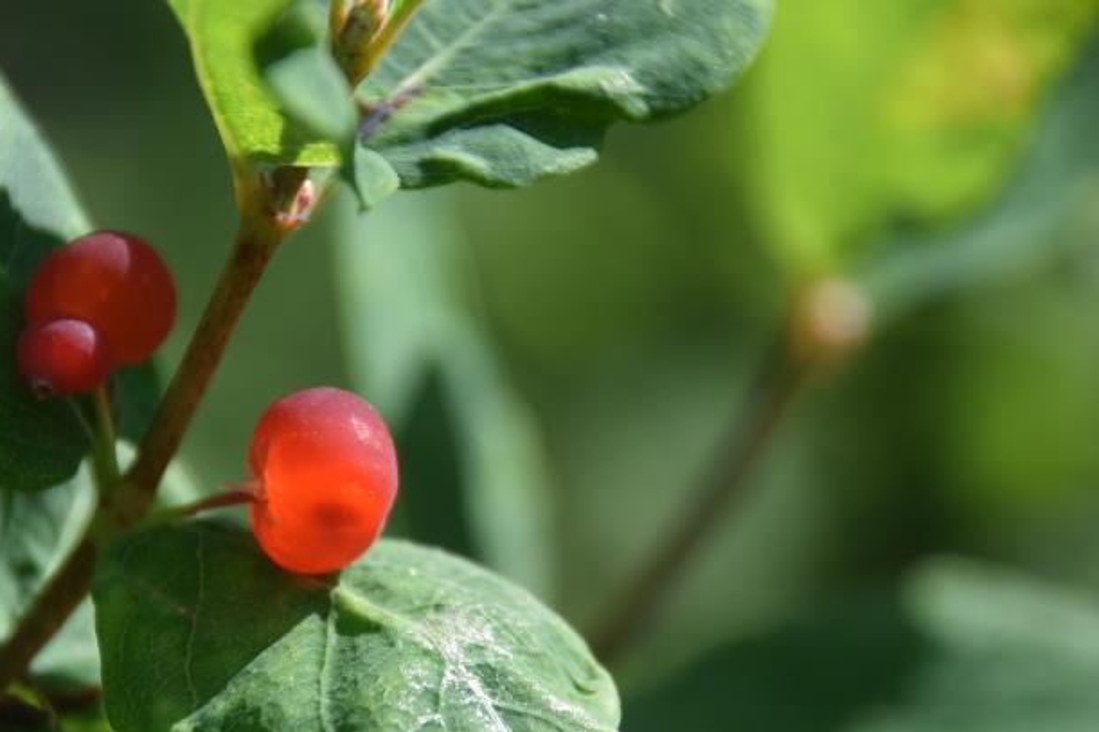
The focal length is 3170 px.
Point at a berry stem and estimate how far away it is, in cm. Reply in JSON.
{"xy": [159, 434], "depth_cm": 12.7}
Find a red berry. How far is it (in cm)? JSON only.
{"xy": [321, 479], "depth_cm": 12.2}
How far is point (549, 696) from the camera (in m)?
0.119
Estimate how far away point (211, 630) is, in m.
0.122
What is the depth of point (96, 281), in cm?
12.7
